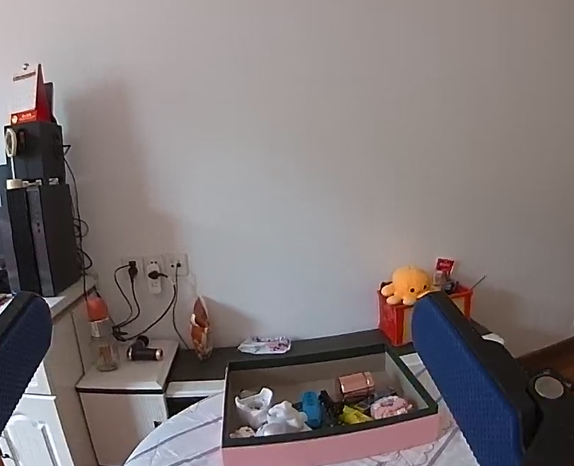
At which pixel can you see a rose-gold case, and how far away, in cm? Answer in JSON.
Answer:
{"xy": [357, 387], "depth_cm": 63.4}

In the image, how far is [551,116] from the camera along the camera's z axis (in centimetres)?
173.2

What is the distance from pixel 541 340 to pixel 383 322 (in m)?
0.937

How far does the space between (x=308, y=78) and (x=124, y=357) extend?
1.246m

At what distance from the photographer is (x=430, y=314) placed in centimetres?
10.6

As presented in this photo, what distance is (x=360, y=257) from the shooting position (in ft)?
5.563

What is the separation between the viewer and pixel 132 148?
1.548 meters

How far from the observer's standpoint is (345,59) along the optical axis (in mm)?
1597

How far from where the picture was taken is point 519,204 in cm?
175.4

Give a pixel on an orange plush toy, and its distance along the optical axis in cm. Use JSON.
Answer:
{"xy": [408, 283], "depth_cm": 152.9}

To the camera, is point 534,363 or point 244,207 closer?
point 244,207

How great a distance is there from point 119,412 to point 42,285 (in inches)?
19.40

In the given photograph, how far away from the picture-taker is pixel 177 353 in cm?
160.0

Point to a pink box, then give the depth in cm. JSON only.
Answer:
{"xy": [327, 446], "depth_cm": 50.2}

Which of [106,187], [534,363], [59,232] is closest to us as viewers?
[59,232]

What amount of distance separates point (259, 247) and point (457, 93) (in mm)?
1031

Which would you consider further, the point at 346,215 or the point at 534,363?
the point at 534,363

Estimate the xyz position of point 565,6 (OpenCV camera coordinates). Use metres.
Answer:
(1.503, -1.074, 1.688)

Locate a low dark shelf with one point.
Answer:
(216, 363)

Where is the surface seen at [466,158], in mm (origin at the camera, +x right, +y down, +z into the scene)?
(757, -285, 1699)

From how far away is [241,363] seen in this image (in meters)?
0.717
